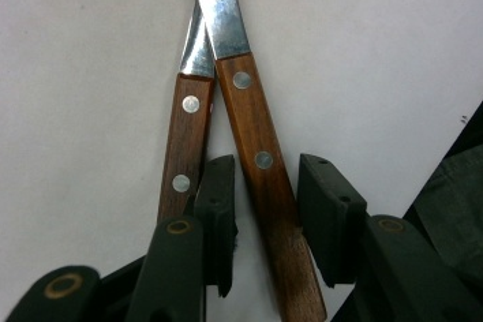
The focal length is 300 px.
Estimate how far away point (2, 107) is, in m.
0.106
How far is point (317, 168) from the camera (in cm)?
8.5
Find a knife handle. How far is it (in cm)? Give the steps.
Pixel: (302, 306)
Edge pixels: (252, 195), (290, 185)
Apparent size = √((290 − 252)² + (195 − 185)²) = 39 px
Real size ≈ 1.4 cm
Depth = focal length × real size ÷ apparent size = 300 × 1.4 ÷ 39 = 10.8 cm
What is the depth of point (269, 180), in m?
0.100
